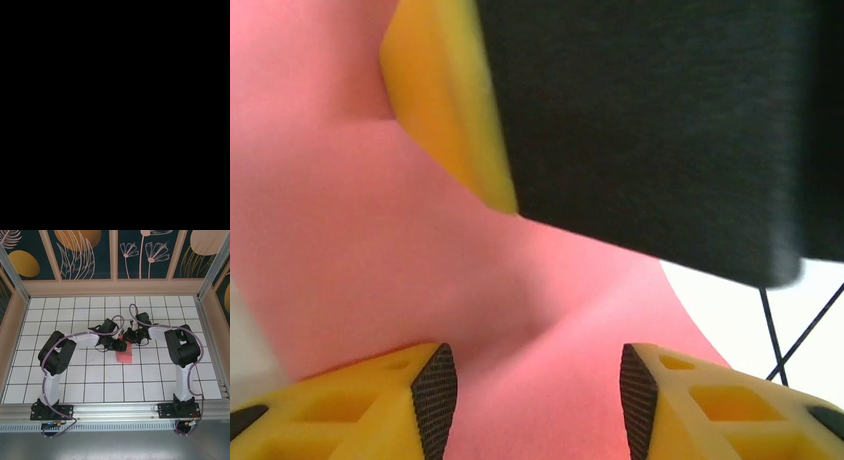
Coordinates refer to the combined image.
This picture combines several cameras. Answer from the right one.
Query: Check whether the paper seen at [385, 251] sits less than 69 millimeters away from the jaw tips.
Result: yes
